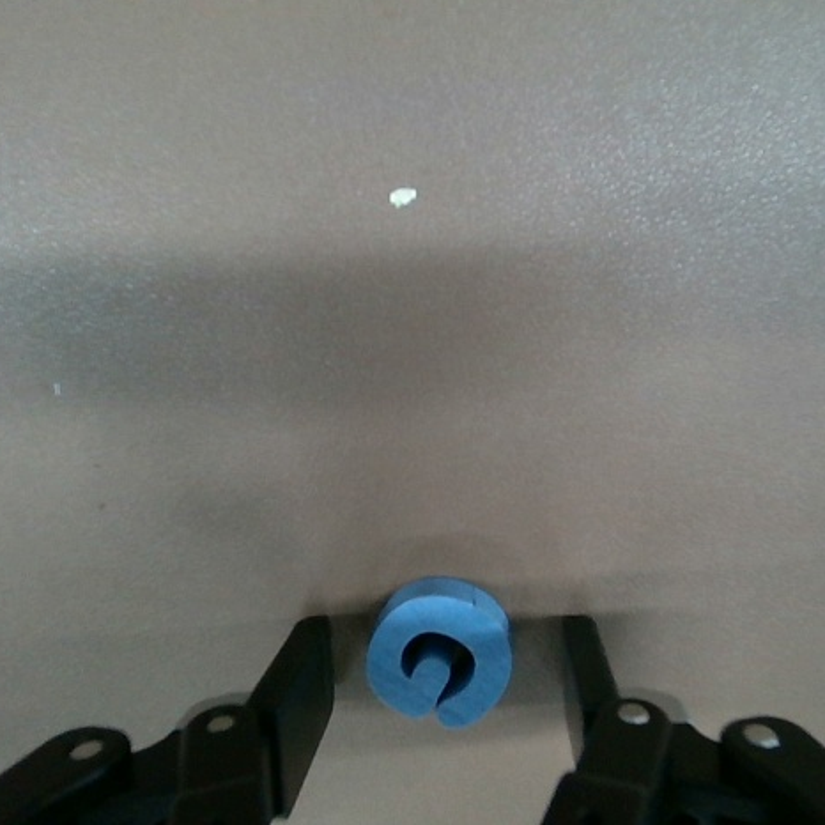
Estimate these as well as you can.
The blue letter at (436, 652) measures 3.0 centimeters across.
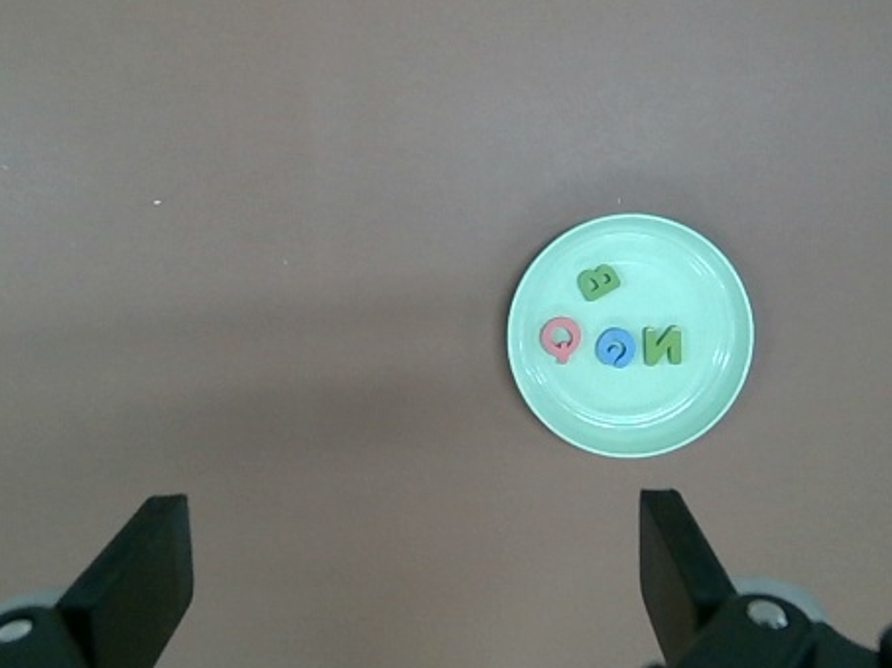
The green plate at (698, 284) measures 19.8 centimeters across.
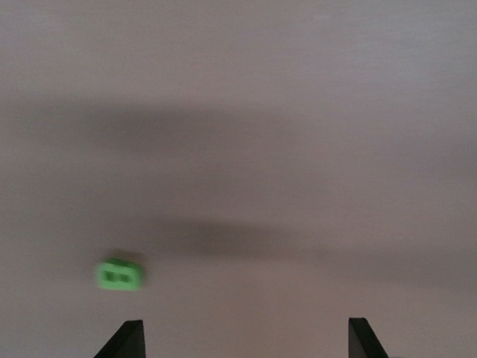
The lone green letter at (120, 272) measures 2.5 centimeters across.
